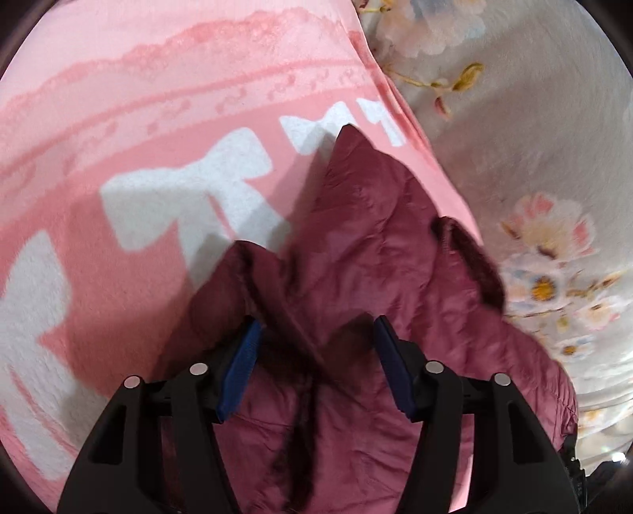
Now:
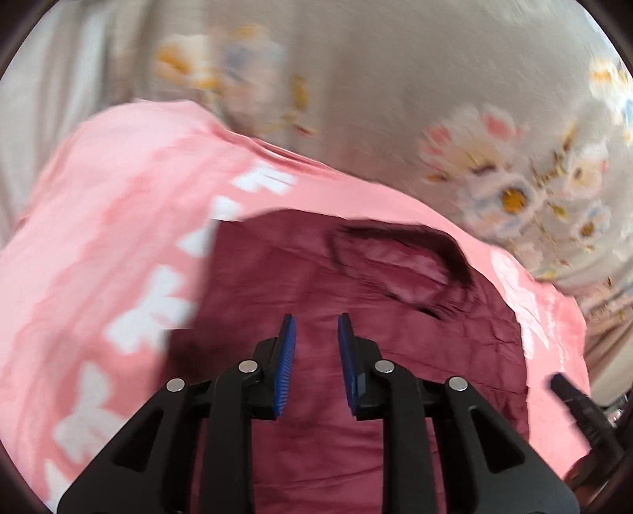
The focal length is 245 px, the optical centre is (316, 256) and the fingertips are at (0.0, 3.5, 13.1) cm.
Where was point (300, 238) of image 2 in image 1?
[412, 207]
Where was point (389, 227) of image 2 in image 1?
[476, 250]
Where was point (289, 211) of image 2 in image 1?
[406, 170]
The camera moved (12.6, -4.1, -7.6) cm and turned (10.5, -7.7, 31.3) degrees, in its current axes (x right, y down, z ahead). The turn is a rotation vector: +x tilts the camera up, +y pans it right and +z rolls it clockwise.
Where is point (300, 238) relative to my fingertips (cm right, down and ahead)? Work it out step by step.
Same point in image 1: (412, 207)
Lens distortion: small
Without the rotation = (412, 207) rotated by (-10.5, 7.7, -31.3) degrees = (417, 197)
Disparity in x = 417 - 300 = 117 px
Pixels from centre = 417 - 316 = 101 px
Depth = (focal length × move right - pixels from centre × move ahead) / disparity = (245 × 12.6 - 101 × (-7.6)) / 117 = (3087 - (-767.6)) / 117 = 3854.6 / 117 = 32.9 cm
Right of the camera = (x - centre x) × depth / focal length = (300 - 316) × 32.9 / 245 = -2.1 cm
Down from the camera = (y - centre y) × depth / focal length = (238 - 256) × 32.9 / 245 = -2.4 cm
From the fingertips = (right, down, depth) - fingertips = (-2.1, -2.4, 32.9) - (0.0, 3.5, 13.1) = (-2.1, -5.9, 19.8) cm
Between the fingers? no
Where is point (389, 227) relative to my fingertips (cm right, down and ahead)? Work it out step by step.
Same point in image 1: (476, 250)
Lens distortion: too large to triangulate
Depth ≈ 33.4 cm
Right of the camera ≈ 10.3 cm
Down from the camera ≈ -4.1 cm
From the fingertips = (right, down, depth) - fingertips = (10.3, -4.1, 33.4) - (0.0, 3.5, 13.1) = (10.3, -7.6, 20.3) cm
Between the fingers? no
